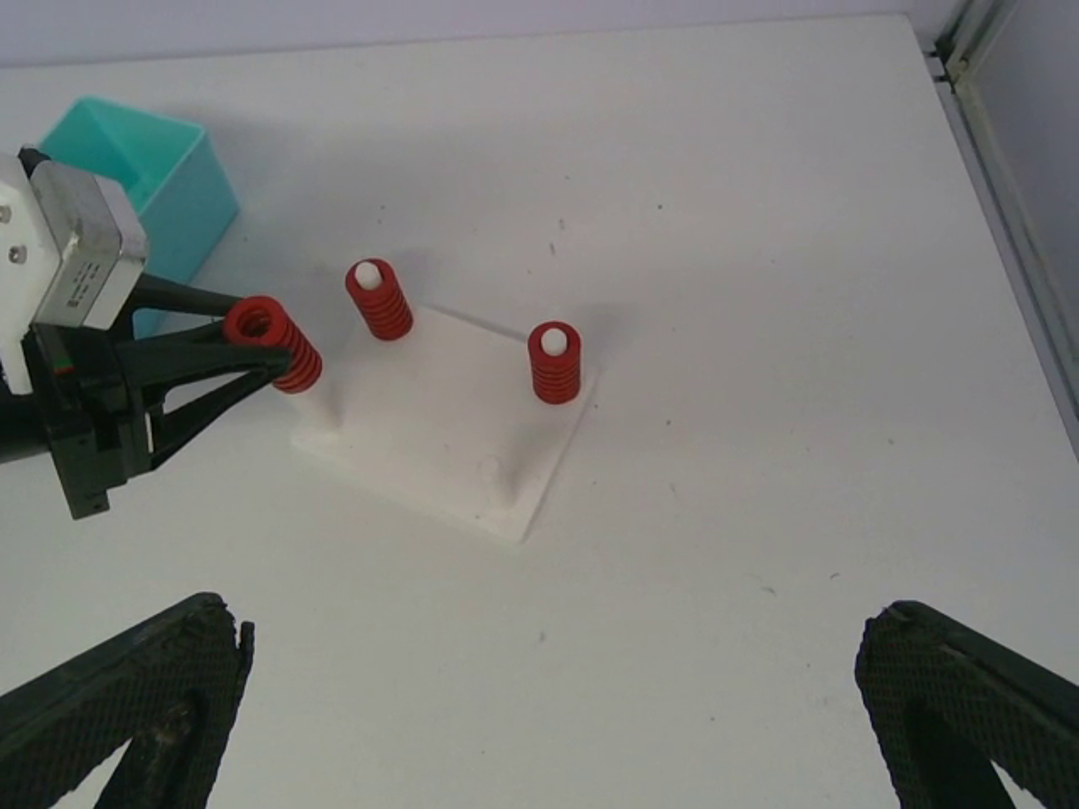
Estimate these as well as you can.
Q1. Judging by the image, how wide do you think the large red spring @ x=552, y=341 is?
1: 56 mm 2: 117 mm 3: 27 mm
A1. 3

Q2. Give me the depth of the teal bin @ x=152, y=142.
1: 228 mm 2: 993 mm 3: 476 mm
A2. 3

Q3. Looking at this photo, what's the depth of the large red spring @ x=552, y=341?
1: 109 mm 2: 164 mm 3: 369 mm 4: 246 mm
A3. 3

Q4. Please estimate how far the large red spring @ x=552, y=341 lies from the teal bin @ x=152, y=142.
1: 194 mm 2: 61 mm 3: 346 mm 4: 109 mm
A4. 3

